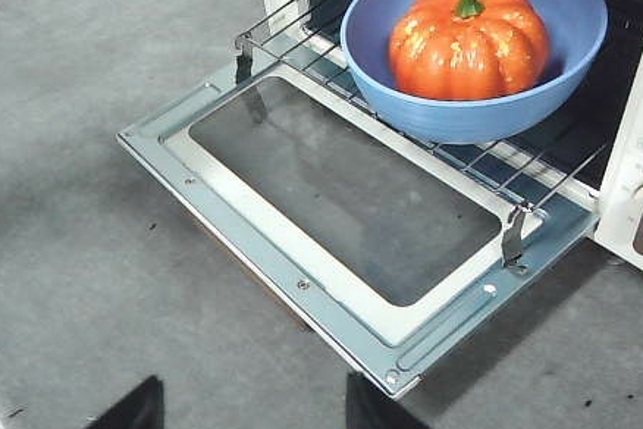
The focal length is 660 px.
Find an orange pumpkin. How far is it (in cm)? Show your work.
Location: (469, 41)
Edge pixels: (391, 38), (548, 38)
Span in pixels = 548 - 391 = 157 px
True span ≈ 7.9 cm
Distance = focal length × true span / span in pixels = 660 × 7.9 / 157 = 33.2 cm
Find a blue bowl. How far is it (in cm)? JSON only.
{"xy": [567, 0], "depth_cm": 34.5}
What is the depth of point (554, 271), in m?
0.41
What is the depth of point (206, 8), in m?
0.65
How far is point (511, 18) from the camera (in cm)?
33.8
